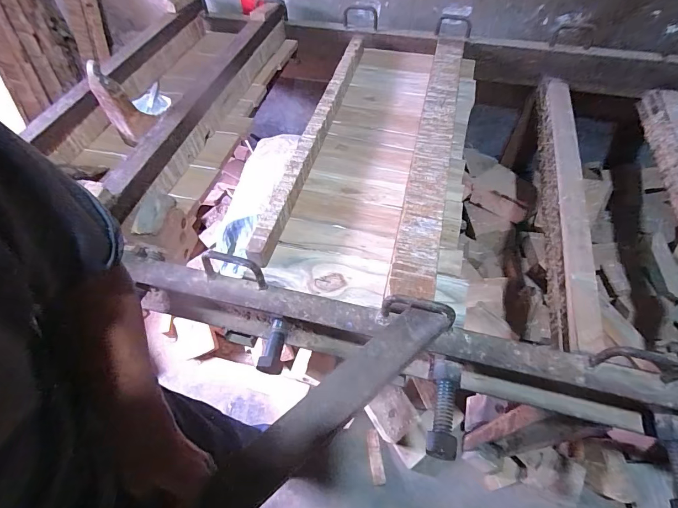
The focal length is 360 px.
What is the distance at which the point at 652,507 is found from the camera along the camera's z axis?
95.9 cm

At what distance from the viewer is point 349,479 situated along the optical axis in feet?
3.644

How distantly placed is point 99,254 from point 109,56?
69.81 inches

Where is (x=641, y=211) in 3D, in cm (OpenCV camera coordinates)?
(117.8, -16.5, 139.4)

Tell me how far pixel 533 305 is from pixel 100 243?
123.9 centimetres

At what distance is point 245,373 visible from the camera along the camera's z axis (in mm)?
1305

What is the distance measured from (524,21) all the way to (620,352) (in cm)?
115.2

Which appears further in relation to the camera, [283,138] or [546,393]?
[283,138]

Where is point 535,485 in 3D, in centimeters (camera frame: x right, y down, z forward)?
(56.8, 67.1, 103.8)

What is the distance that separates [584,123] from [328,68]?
106.4cm

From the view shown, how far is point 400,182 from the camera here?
87.5 cm

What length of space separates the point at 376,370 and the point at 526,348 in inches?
9.85

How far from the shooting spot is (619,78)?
3.849 ft

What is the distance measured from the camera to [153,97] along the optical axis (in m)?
1.014

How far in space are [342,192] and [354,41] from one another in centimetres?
67.5

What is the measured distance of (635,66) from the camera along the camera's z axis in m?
1.114

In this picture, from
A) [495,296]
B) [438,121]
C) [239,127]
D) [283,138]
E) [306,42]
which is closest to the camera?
[438,121]

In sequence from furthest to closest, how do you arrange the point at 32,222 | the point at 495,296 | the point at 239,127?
the point at 495,296 > the point at 239,127 > the point at 32,222

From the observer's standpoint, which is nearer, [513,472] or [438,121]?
[438,121]

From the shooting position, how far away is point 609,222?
138.5 cm

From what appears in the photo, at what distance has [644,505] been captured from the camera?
3.179 ft

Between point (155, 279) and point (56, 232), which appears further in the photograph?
point (155, 279)

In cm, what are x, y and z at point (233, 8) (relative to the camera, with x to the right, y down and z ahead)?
(-40.5, -94.7, 138.5)
